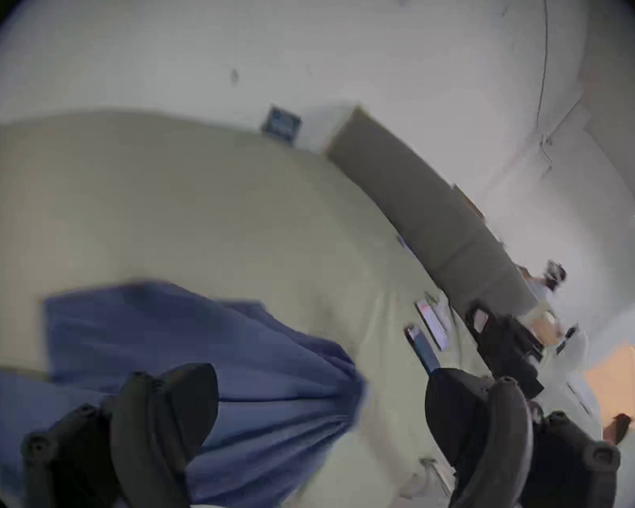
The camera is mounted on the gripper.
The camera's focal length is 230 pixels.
From the look of it, the spot at (272, 129) is 90.4cm from the camera.
distance from the spot at (223, 106) to the spot at (200, 253) is roughly 68.1cm
The camera is separated from the spot at (200, 253) by 36.7cm.
